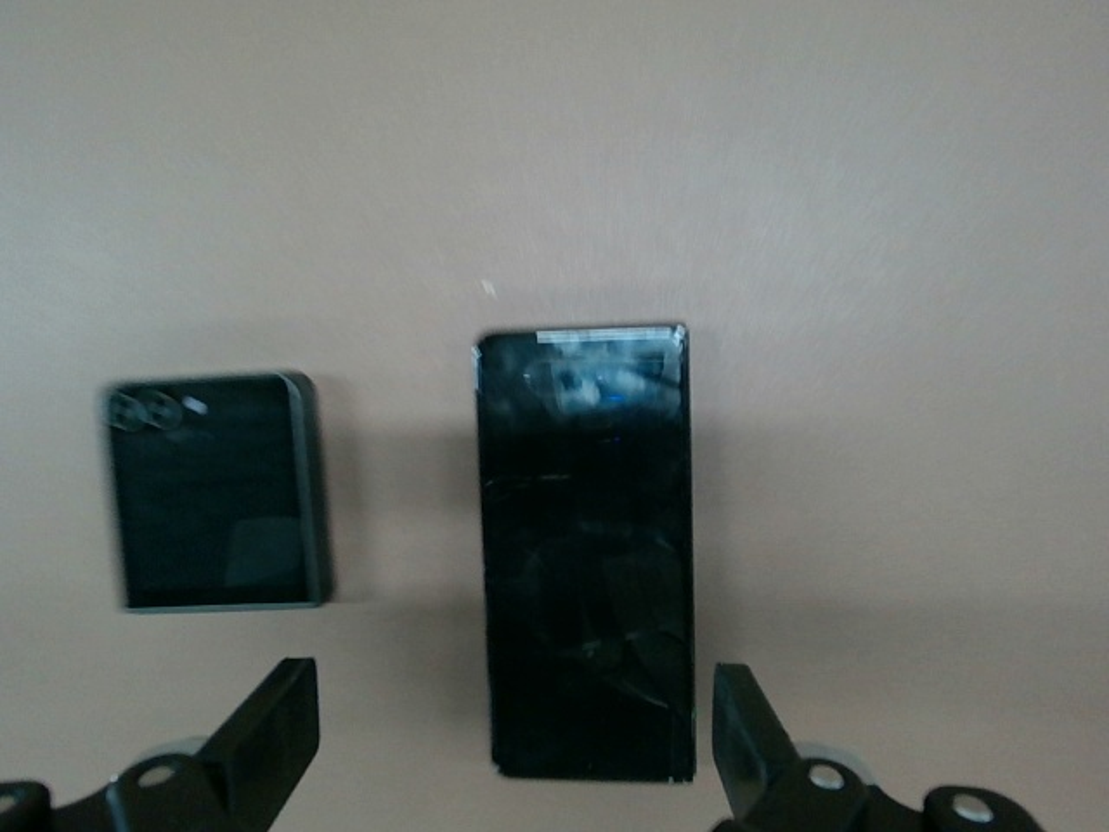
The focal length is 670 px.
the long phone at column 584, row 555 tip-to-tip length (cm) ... 15.5
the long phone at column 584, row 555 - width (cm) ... 6.9
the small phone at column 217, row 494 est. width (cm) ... 7.5
